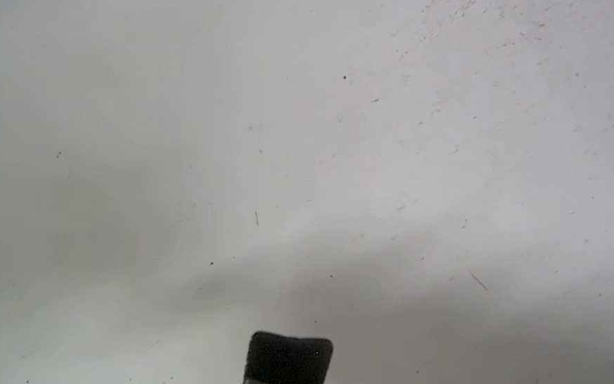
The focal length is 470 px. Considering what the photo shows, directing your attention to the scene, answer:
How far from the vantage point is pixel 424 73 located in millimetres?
241

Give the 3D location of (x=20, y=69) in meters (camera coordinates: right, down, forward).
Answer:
(-0.133, -0.052, 0.218)

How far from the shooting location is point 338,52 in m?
0.238

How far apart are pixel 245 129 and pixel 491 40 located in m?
0.131

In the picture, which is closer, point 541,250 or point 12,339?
point 12,339

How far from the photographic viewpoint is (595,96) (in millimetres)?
249

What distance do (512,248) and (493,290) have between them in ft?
0.070

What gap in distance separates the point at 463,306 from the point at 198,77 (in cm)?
15.8

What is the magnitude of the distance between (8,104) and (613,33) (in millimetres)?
300

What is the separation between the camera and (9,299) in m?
0.191

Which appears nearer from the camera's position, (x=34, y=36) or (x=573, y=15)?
(x=34, y=36)

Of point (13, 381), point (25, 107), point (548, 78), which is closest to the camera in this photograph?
point (13, 381)

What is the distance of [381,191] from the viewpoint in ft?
0.729

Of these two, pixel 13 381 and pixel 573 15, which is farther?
pixel 573 15

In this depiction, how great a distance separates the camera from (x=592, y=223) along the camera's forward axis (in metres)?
0.230

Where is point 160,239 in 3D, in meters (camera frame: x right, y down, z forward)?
(-0.066, 0.021, 0.205)

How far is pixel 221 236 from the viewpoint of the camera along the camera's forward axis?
0.208 meters

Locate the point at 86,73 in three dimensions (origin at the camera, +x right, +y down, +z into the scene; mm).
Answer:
(-103, -51, 221)

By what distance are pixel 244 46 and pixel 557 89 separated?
156 millimetres

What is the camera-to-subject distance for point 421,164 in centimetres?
22.8

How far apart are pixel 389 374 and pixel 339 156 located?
9.5 centimetres

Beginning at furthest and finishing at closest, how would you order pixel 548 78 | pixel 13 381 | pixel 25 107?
pixel 548 78 → pixel 25 107 → pixel 13 381

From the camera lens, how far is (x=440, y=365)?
0.205m
